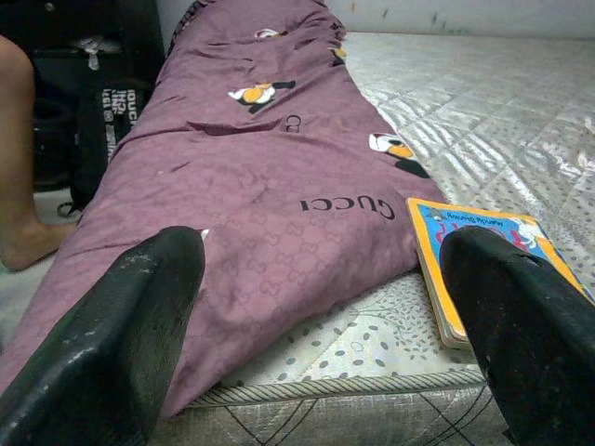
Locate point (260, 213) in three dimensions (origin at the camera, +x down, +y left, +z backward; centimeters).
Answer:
(-0.9, 3.6, -34.6)

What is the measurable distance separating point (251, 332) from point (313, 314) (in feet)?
0.206

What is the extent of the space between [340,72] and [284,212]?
623 millimetres

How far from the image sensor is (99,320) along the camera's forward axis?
59 millimetres

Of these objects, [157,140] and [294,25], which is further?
[294,25]

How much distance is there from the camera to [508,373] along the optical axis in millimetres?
73

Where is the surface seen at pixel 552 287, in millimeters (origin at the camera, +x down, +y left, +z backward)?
(11, -43, -65)

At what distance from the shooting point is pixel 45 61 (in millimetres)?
1005

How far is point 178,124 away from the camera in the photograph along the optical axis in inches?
23.97

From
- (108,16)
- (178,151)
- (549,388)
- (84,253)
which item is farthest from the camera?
(108,16)

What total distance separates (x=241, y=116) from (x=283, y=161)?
201 millimetres

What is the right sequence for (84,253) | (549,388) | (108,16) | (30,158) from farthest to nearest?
(108,16) > (30,158) > (84,253) > (549,388)

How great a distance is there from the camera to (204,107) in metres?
0.683

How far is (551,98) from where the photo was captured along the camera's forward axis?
85.1 cm

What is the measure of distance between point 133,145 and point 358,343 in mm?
450

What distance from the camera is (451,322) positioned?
11.99 inches

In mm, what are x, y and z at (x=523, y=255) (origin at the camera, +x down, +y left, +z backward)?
(6, -44, -75)

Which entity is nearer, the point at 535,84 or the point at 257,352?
the point at 257,352

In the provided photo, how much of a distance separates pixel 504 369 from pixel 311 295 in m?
0.220

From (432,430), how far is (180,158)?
42.9 centimetres

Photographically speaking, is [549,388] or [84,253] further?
[84,253]

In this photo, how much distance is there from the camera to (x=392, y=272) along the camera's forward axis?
0.363 meters

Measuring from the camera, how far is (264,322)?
0.862ft
